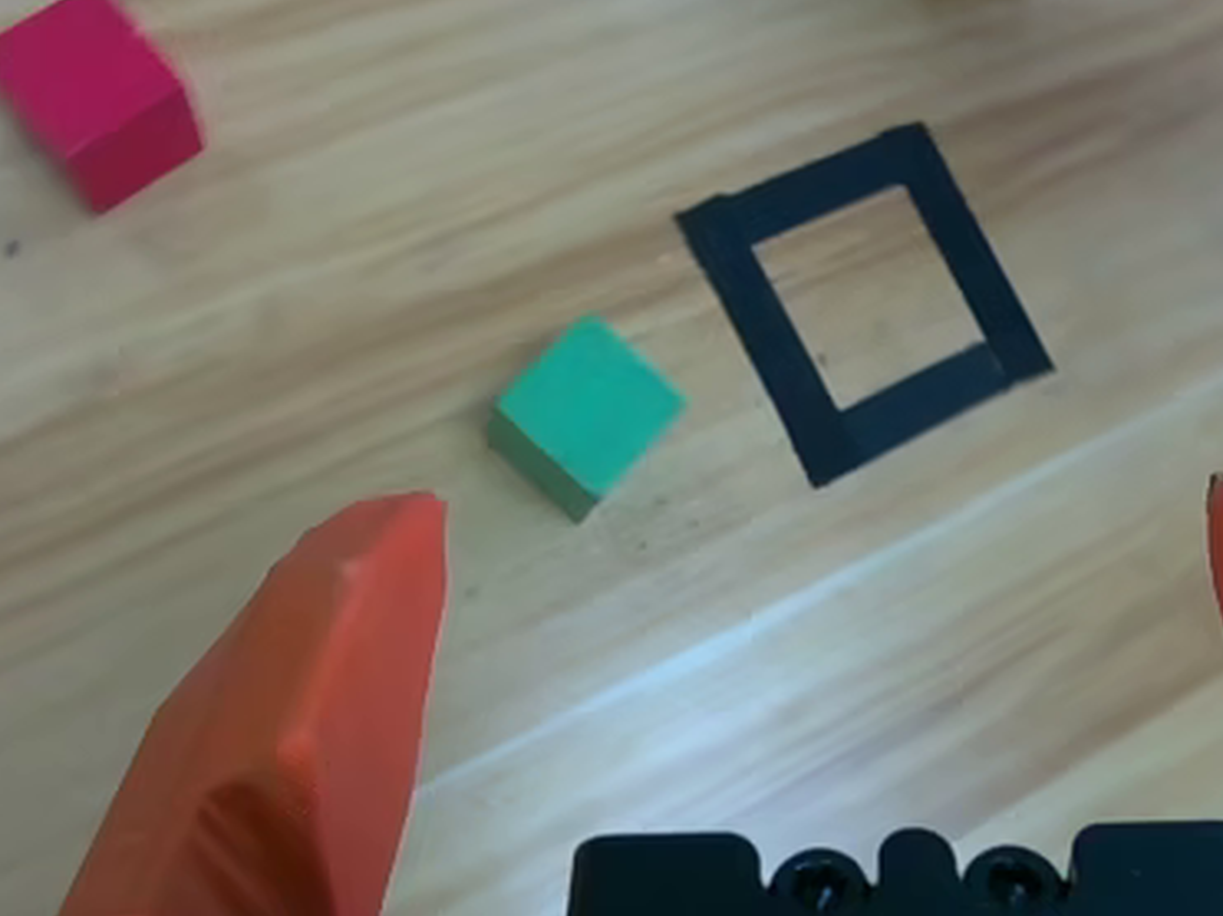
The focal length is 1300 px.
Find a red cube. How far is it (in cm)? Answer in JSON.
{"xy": [80, 77], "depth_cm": 35.3}
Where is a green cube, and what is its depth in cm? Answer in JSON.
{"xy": [588, 413], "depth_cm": 36.7}
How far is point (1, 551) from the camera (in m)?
0.36
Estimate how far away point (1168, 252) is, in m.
0.48
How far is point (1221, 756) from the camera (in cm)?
43.7
